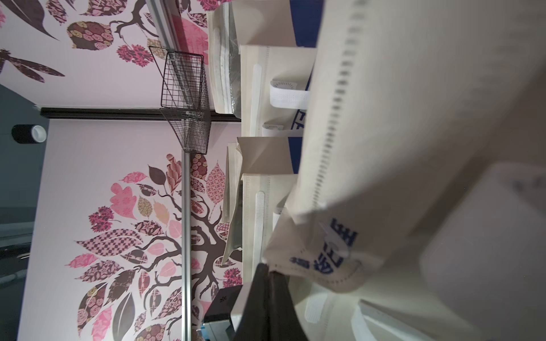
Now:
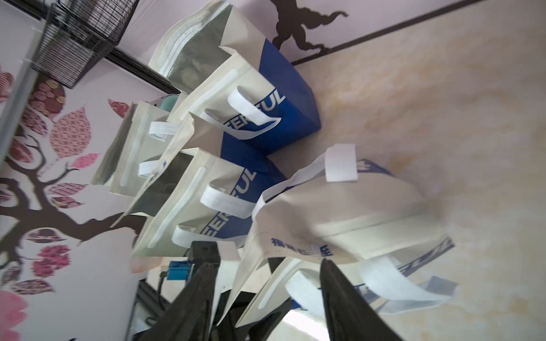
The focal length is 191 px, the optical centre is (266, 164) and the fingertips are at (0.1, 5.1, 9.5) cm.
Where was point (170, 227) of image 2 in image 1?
[259, 261]
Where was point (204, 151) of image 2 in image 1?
[251, 175]
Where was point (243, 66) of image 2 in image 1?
[259, 53]
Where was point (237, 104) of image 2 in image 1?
[279, 100]
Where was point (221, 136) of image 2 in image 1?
[286, 145]
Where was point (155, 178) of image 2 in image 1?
[233, 214]
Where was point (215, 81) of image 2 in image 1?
[249, 90]
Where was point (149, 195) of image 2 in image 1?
[237, 231]
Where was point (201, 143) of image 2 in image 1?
[260, 165]
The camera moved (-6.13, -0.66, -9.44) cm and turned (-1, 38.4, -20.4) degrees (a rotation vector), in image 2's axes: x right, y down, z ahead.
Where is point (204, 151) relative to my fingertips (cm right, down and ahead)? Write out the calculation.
Same point in image 1: (251, 175)
Lens distortion: small
Without the rotation = (251, 175) rotated by (1, -38.4, 20.4) degrees = (88, 138)
Disparity in x = 88 - 204 = -116 px
Pixels from centre = 88 - 266 = -178 px
Depth = (focal length * move right - pixels from centre * move ahead) / disparity = (191 * (-6.13) - (-178) * (-9.44)) / (-116) = (-1170.83 - 1680.32) / (-116) = -2851.15 / (-116) = 24.6 cm
Right of the camera ≈ -7.9 cm
Down from the camera ≈ -1.4 cm
Offset = (right, down, depth) - fingertips = (-7.9, -1.4, 24.6) - (0.1, 5.1, 9.5) = (-8.0, -6.5, 15.1) cm
Between the fingers? no
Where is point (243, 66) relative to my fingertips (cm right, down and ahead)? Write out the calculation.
Same point in image 1: (259, 53)
Lens distortion: small
Without the rotation = (259, 53) rotated by (1, -38.4, 20.4) degrees = (163, 4)
Disparity in x = 163 - 243 = -80 px
Pixels from centre = 163 - 266 = -103 px
Depth = (focal length * move right - pixels from centre * move ahead) / disparity = (191 * (-6.13) - (-103) * (-9.44)) / (-80) = (-1170.83 - 972.32) / (-80) = -2143.15 / (-80) = 26.8 cm
Right of the camera ≈ -3.2 cm
Down from the camera ≈ -12.7 cm
Offset = (right, down, depth) - fingertips = (-3.2, -12.7, 26.8) - (0.1, 5.1, 9.5) = (-3.3, -17.8, 17.3) cm
Between the fingers? no
